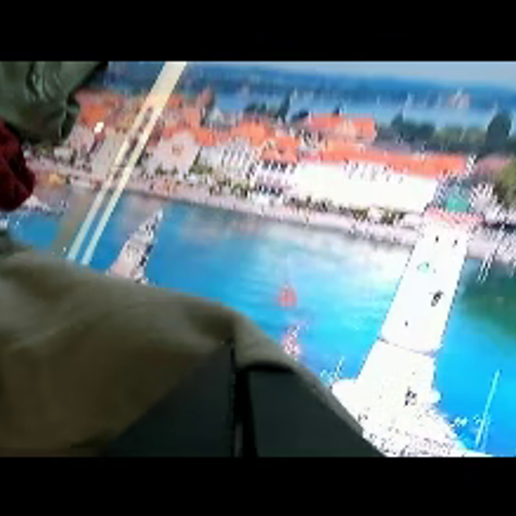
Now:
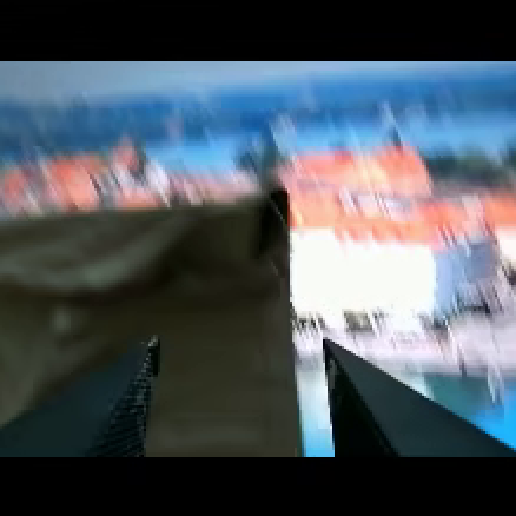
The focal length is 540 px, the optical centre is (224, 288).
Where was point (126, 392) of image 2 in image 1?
on the gripper
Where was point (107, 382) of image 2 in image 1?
on the gripper
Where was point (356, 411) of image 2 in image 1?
on the gripper
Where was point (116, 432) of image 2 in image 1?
on the gripper
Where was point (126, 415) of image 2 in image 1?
on the gripper
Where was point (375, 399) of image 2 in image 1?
on the gripper
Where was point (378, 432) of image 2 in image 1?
on the gripper
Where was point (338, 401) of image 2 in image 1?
on the gripper
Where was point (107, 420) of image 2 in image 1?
on the gripper
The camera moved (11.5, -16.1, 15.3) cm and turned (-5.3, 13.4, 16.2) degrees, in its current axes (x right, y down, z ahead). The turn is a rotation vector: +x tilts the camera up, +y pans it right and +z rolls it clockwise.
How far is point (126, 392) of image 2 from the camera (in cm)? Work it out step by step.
Match in image 1: it moves with the camera, so can't triangulate
Depth ≈ 13.2 cm
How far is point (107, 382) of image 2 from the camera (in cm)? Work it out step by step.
Match in image 1: it moves with the camera, so can't triangulate
Depth ≈ 13.1 cm
